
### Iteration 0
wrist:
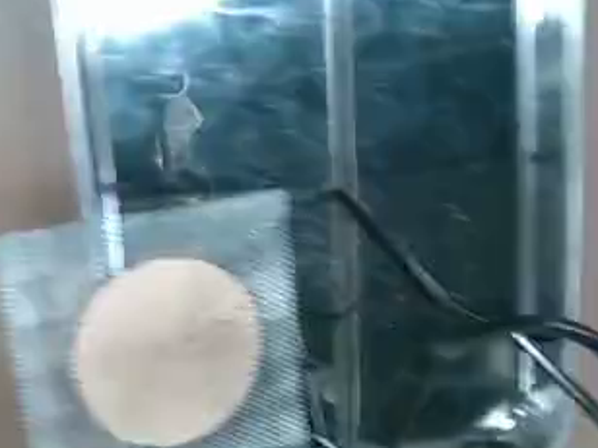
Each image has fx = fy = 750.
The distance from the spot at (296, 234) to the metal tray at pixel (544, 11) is 14.0 cm.
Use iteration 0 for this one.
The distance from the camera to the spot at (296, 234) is 33.5 cm.

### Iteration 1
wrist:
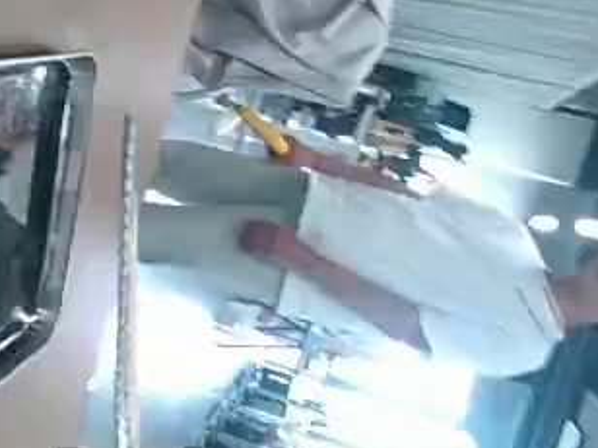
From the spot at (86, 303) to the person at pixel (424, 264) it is 102.5 cm.
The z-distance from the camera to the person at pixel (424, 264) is 167.3 cm.

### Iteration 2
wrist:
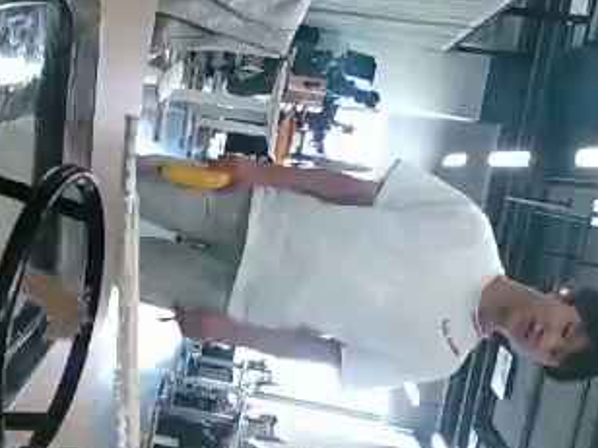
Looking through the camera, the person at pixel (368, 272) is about 182.8 cm away.

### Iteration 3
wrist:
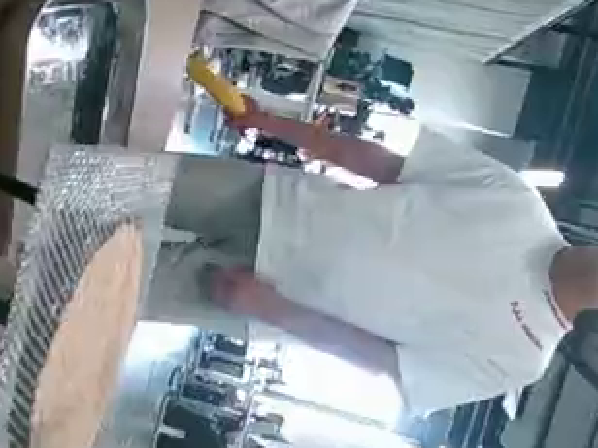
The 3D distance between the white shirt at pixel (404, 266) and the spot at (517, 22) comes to 457.7 cm.
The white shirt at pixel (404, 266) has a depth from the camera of 141.1 cm.
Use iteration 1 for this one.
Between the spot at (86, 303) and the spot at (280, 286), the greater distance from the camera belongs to the spot at (280, 286).
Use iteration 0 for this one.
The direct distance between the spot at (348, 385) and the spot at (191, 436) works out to 7.8 cm.
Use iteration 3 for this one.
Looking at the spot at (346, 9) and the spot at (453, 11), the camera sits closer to the spot at (346, 9).
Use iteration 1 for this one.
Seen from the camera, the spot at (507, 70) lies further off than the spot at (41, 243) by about 511.6 cm.
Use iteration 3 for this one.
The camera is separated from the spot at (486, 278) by 142.4 cm.
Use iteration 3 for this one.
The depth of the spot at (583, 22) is 632.5 cm.
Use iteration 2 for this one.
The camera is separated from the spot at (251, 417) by 664.0 cm.
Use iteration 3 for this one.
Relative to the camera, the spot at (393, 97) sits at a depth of 643.6 cm.
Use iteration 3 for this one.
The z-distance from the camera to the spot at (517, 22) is 554.6 cm.
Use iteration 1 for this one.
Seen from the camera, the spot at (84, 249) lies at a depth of 72.8 cm.
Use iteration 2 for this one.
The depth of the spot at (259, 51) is 186.0 cm.
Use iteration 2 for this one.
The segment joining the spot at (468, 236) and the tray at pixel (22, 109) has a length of 150.6 cm.
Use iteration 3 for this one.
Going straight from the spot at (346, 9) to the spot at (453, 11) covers 398.2 cm.
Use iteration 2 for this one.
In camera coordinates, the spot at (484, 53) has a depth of 649.5 cm.
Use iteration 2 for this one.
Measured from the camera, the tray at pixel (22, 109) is 46.3 cm away.
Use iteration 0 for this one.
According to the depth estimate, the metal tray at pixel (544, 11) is 33.8 cm from the camera.
